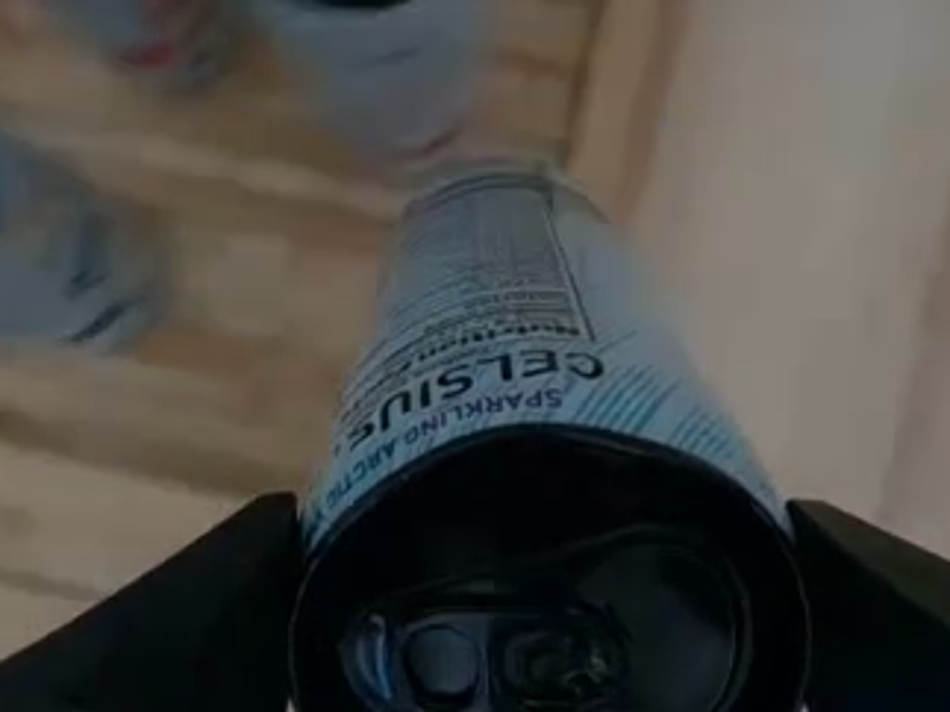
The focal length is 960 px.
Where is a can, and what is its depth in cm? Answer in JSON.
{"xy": [551, 622], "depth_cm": 9.6}
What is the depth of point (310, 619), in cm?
9.4
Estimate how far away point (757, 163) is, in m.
0.35
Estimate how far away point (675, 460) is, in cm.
9.1
